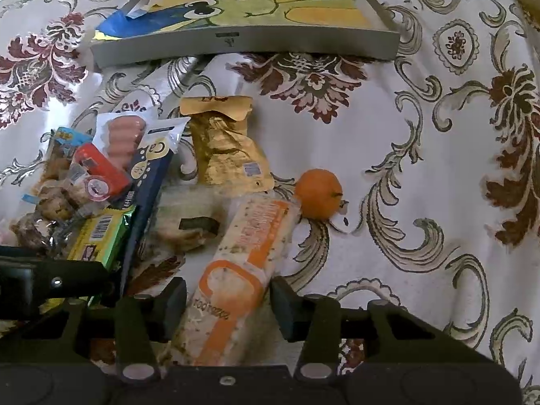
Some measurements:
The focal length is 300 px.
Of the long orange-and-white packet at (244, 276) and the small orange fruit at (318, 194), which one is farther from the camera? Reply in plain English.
Of the two, the small orange fruit at (318, 194) and the long orange-and-white packet at (244, 276), the farther is the small orange fruit.
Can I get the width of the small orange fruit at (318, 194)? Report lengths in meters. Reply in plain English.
From the image, the width of the small orange fruit at (318, 194) is estimated at 0.035 meters.
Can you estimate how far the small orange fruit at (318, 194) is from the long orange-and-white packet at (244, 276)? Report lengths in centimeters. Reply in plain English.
The distance of the long orange-and-white packet at (244, 276) from the small orange fruit at (318, 194) is about 8.6 centimeters.
